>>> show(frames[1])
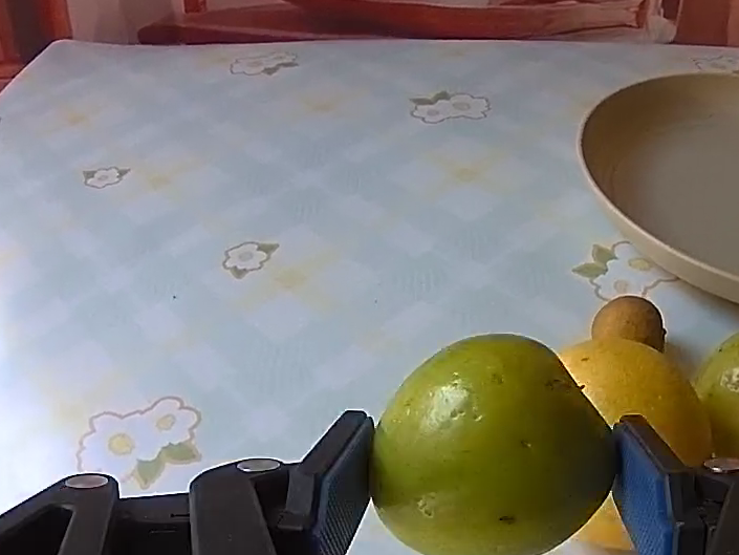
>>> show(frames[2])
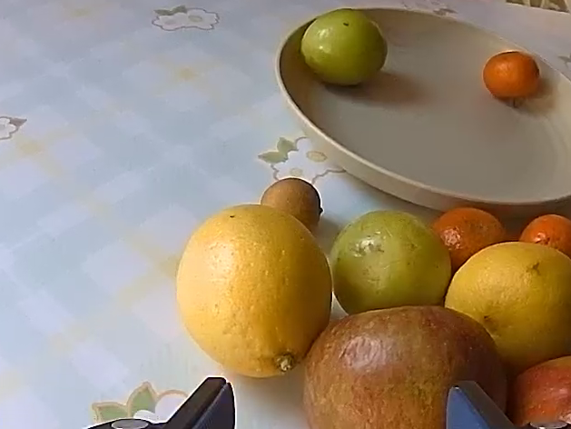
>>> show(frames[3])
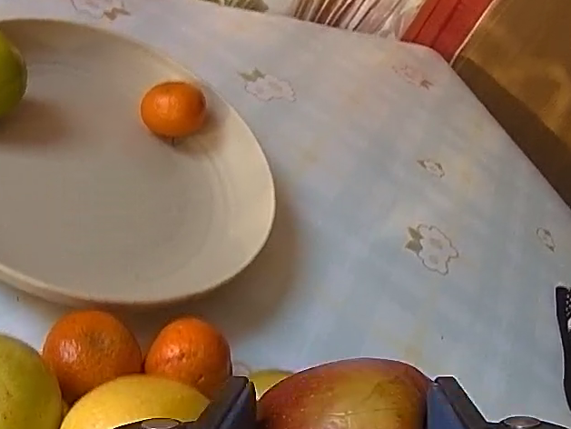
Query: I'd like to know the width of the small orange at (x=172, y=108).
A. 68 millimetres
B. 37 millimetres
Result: B
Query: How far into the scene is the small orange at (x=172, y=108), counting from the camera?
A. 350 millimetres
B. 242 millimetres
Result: A
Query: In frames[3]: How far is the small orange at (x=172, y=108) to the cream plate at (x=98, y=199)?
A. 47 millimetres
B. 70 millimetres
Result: B
